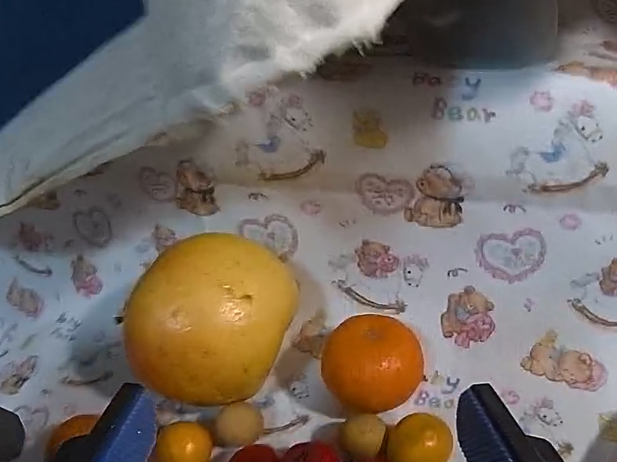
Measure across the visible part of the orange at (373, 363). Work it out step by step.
Real size ≈ 4.9 cm
Opposite edges: (320, 365), (423, 362)
Apparent size = sqrt((423 - 320)^2 + (365 - 362)^2) = 103 px
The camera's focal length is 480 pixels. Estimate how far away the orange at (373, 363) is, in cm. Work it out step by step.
Depth = focal length * real size / apparent size = 480 * 4.9 / 103 = 22.8 cm
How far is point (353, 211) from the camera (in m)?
0.243
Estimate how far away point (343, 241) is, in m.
0.257
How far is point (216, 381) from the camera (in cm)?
20.7
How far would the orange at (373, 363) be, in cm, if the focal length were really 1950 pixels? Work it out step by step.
Depth = focal length * real size / apparent size = 1950 * 4.9 / 103 = 92.8 cm
